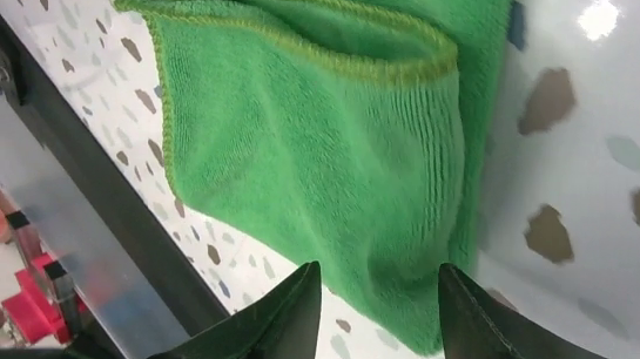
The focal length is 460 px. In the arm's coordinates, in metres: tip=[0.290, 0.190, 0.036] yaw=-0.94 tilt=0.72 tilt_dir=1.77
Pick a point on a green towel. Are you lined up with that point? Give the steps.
Green towel: pixel (328, 127)
Going straight down, the gripper lands at: (389, 265)
Offset right in the image ≈ -0.028 m
Offset up in the image ≈ 0.039 m
Image right, in the arm's axes = (cos(yaw), sin(yaw)) = (cos(-0.94), sin(-0.94)) = (0.590, -0.808)
Image up, in the arm's axes = (-sin(yaw), cos(yaw)) = (0.808, 0.590)
Move = offset right × image right + offset up × image up = -0.028 × (0.590, -0.808) + 0.039 × (0.808, 0.590) = (0.015, 0.046) m
Target = tip + move = (0.290, 0.190) + (0.015, 0.046) = (0.305, 0.236) m
Length of the move = √(0.015² + 0.046²) = 0.048 m
Lined up (within 0.02 m)? 0.048 ≥ 0.02, so no
